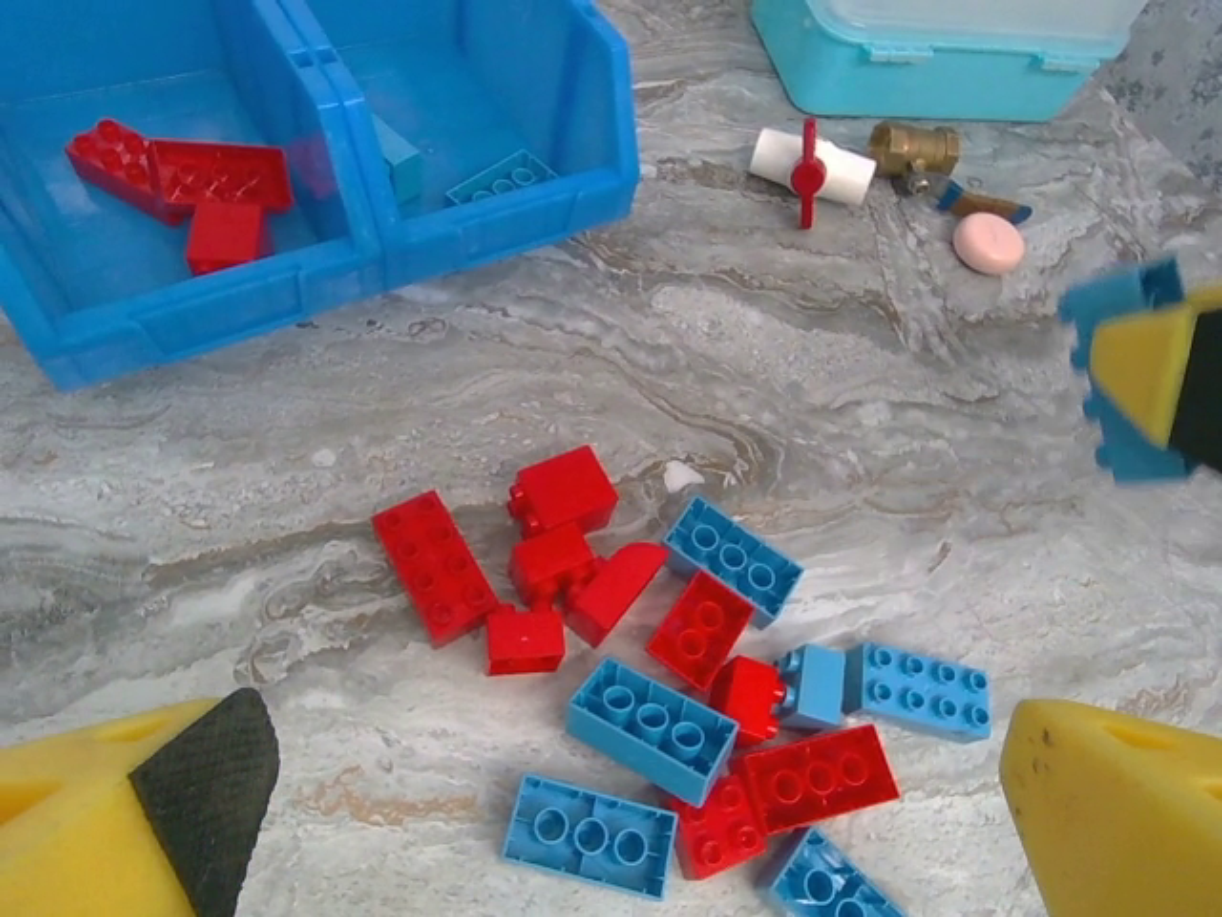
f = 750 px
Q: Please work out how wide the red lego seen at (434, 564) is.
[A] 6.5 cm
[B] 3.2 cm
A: B
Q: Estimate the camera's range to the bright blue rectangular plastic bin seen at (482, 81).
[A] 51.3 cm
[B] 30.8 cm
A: A
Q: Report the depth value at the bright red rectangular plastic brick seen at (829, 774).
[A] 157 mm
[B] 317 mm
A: B
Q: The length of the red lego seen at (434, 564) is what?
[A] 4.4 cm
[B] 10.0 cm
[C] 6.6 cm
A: C
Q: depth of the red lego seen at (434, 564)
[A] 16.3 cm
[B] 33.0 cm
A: B
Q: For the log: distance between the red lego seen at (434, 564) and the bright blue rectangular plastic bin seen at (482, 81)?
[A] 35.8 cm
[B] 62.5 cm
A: A
